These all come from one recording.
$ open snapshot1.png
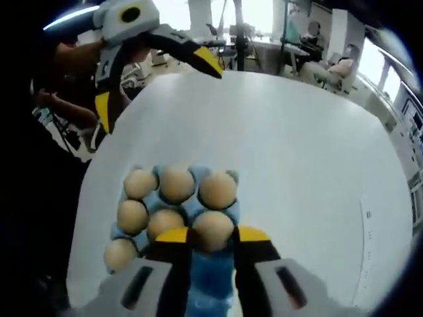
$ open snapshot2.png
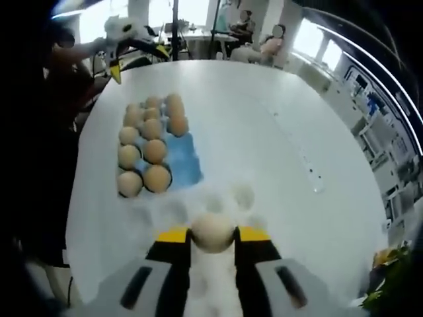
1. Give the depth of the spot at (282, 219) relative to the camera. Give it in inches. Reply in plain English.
Its depth is about 8.3 inches.
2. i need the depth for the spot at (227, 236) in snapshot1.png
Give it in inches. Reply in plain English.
4.0 inches or so.
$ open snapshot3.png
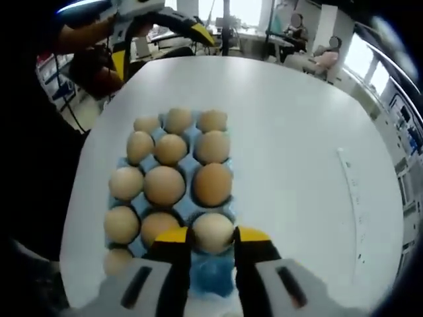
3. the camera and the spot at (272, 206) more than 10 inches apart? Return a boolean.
False
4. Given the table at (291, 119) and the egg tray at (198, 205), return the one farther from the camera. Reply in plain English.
The table is deeper.
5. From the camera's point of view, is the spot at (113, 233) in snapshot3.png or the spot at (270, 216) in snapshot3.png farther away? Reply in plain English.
The spot at (270, 216) in snapshot3.png is the farther one.
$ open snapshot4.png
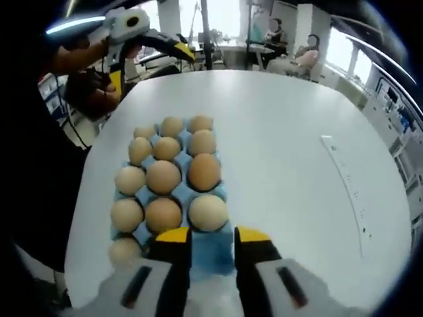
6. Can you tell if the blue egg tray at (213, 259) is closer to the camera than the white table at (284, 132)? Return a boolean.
True
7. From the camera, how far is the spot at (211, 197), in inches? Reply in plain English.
It's about 5.2 inches away.
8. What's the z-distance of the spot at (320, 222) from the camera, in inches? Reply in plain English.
5.7 inches from the camera.
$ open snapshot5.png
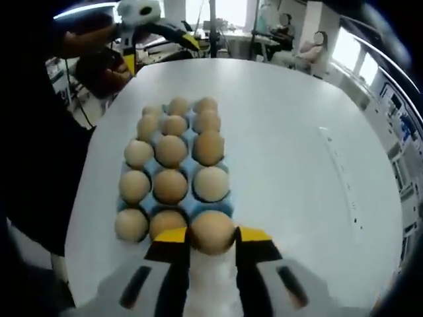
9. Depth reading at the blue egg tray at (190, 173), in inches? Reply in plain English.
Roughly 6.3 inches.
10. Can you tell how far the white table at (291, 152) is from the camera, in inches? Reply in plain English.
Roughly 8.8 inches.
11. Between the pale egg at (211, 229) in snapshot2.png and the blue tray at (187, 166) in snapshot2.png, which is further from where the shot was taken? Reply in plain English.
The blue tray is farther.
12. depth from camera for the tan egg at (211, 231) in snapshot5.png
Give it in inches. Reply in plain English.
The camera is 3.8 inches from the tan egg at (211, 231) in snapshot5.png.
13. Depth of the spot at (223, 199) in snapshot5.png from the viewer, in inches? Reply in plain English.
It's 5.9 inches away.
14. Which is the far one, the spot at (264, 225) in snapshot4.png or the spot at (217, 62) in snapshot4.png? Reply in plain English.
The spot at (217, 62) in snapshot4.png, I'd say.
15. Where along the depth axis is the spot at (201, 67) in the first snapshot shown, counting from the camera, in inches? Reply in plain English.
5.1 inches from the camera.
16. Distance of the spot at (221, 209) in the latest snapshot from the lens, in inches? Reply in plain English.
Depth: 5.7 inches.
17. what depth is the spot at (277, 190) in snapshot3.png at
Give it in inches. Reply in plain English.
The spot at (277, 190) in snapshot3.png sits about 6.7 inches away.
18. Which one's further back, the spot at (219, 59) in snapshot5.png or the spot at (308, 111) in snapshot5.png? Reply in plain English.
My answer is the spot at (219, 59) in snapshot5.png.
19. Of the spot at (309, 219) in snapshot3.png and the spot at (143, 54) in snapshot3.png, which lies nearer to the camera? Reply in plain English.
The spot at (309, 219) in snapshot3.png is the nearer one.
